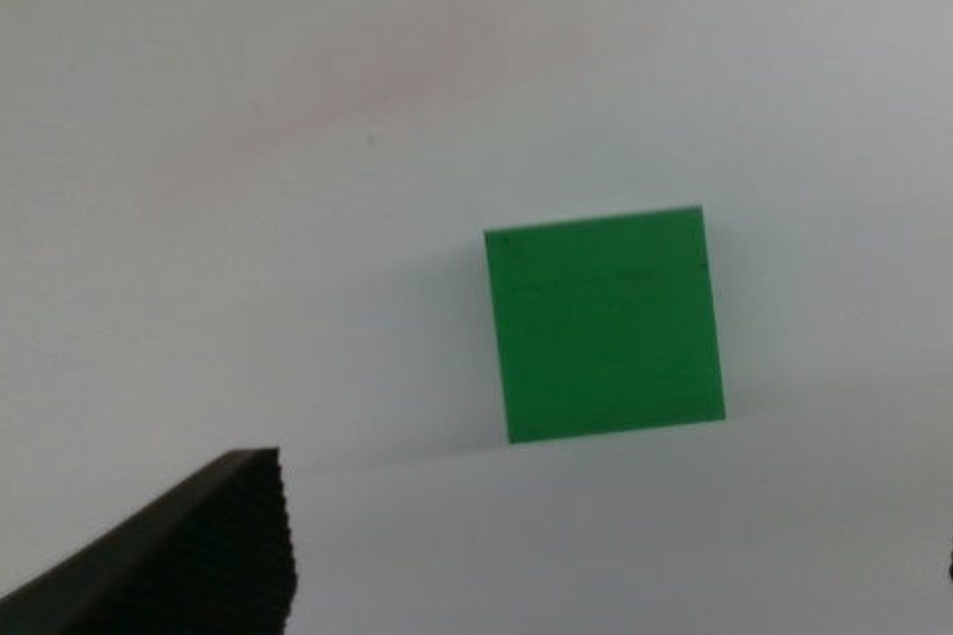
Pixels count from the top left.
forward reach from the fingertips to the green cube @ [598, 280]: 10.2cm
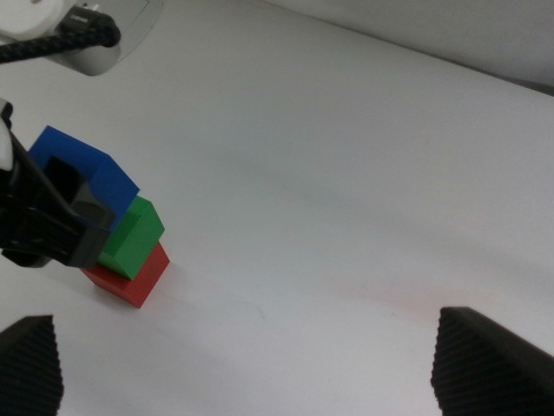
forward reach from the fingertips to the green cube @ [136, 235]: 26.6cm
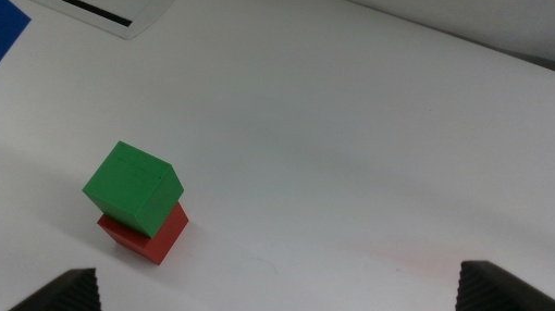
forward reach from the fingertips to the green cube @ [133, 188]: 25.1cm
